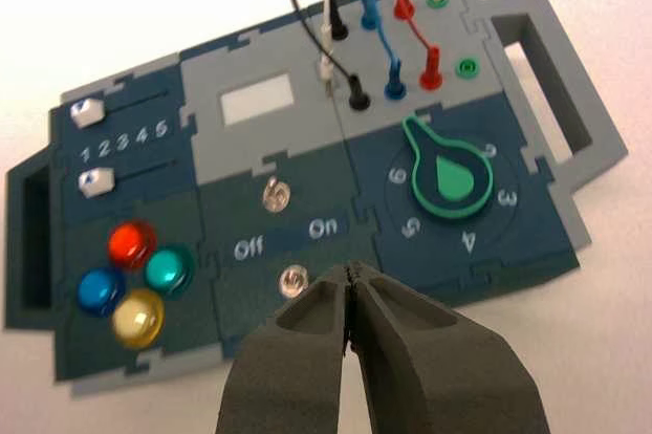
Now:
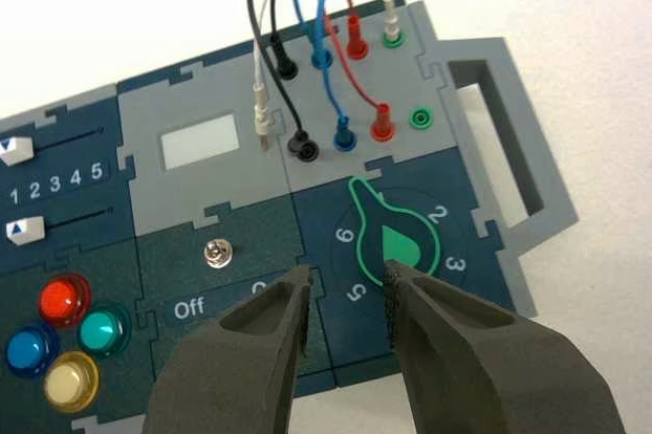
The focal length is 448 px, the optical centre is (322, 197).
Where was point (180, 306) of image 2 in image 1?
[240, 247]
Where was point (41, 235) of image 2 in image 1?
[110, 185]
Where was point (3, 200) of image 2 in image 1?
[75, 159]
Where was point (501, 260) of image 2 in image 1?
[553, 193]
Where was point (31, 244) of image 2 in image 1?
[101, 195]
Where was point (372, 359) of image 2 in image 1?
[429, 288]
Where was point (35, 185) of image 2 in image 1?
[104, 143]
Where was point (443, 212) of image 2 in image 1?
[493, 151]
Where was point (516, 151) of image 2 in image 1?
[561, 94]
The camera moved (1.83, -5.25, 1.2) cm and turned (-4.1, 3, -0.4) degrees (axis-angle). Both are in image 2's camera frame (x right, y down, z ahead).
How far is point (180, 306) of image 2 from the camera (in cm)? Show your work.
In image 1: (240, 247)
Lens distortion: small
Corrected for the turn = (240, 247) rotated by (4.1, -3, 0.4) degrees = (216, 214)
Parallax in y = 214 - 306 = -92 px
Pixels from centre = 214 - 197 = 17 px
Depth = (focal length * move down - pixels from centre * move ahead) / parallax = (448 * (-5.25) - 17 * 1.2) / (-92) = (-2352 - 20.4) / (-92) = -2372.4 / (-92) = 25.8 cm
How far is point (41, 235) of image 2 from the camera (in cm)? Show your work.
In image 1: (110, 185)
Lens distortion: small
Corrected for the turn = (110, 185) rotated by (4.1, -3, 0.4) degrees = (80, 150)
Parallax in y = 150 - 235 = -85 px
Pixels from centre = 150 - 197 = -47 px
Depth = (focal length * move down - pixels from centre * move ahead) / parallax = (448 * (-5.25) - (-47) * 1.2) / (-85) = (-2352 - (-56.4)) / (-85) = -2295.6 / (-85) = 27.0 cm
